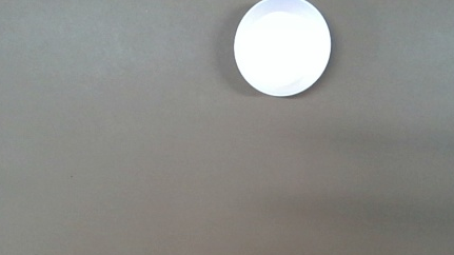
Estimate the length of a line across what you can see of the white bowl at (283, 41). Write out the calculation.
True size ≈ 12.4 cm
Edge pixels: (234, 45), (330, 45)
Size in the image = 330 − 234 = 96 px
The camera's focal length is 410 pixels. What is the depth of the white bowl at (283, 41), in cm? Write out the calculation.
Depth = focal length × true size / size in the image = 410 × 12.4 / 96 = 53.0 cm
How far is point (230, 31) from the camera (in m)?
0.55
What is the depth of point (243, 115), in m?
0.57
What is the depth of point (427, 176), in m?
0.58
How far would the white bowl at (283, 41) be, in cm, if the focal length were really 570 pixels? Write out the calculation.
Depth = focal length × true size / size in the image = 570 × 12.4 / 96 = 73.6 cm
